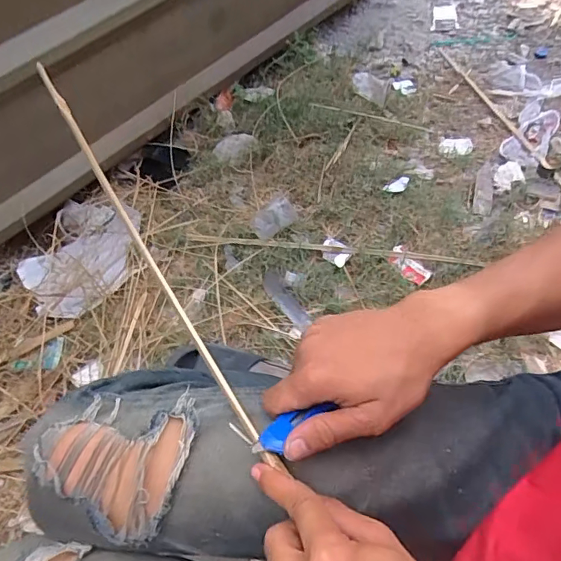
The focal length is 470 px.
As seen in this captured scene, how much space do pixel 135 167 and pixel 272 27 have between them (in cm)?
55.6

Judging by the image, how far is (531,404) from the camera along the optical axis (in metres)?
0.397

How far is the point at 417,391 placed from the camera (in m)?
0.324

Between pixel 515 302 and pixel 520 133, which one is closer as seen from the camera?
pixel 515 302

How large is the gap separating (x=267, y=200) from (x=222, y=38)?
21.26 inches

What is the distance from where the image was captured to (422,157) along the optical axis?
1077 mm

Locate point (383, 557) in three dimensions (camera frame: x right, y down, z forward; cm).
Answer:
(5.8, 15.5, 26.5)

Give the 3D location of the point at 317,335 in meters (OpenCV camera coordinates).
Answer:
(0.027, 0.040, 0.348)

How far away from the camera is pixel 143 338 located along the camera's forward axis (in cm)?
85.1

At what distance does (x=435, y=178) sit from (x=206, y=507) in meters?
0.894

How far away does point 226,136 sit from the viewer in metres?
1.164

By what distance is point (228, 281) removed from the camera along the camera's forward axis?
3.021 ft

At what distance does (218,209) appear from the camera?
1039 mm

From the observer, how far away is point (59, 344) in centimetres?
89.7

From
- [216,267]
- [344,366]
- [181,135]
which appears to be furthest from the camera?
[181,135]

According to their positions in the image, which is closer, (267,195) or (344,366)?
(344,366)

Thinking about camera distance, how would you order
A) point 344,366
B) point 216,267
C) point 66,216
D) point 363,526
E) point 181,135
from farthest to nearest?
point 181,135 → point 66,216 → point 216,267 → point 344,366 → point 363,526

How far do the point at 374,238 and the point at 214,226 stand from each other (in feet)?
1.100

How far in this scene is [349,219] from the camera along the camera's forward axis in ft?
3.244

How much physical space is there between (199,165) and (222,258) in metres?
0.285

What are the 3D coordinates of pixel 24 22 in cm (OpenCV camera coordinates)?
(-64.3, -64.8, 119.2)

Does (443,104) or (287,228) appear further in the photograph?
(443,104)

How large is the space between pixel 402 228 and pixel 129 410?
73.8 cm
